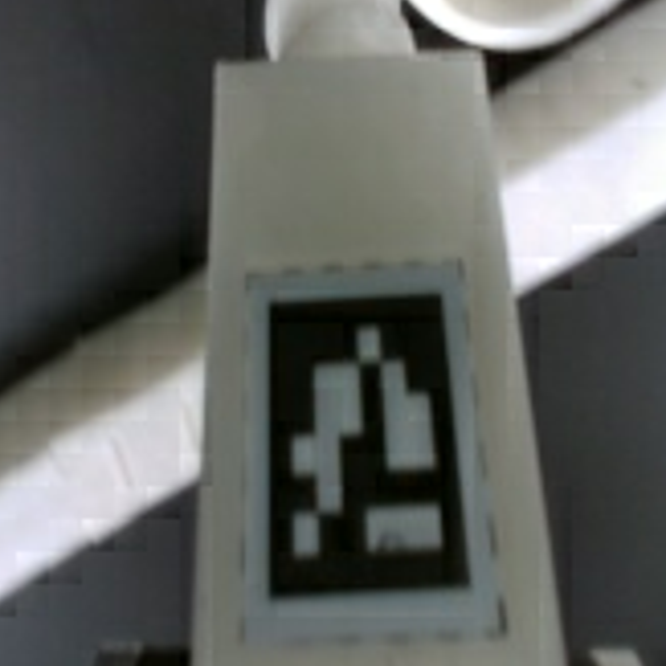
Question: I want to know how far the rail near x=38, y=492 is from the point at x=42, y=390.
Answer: 2.2 cm

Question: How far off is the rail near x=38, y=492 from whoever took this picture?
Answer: 17.8 cm

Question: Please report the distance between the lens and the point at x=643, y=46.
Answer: 17.8 cm

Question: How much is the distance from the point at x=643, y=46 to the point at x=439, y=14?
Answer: 6.2 cm

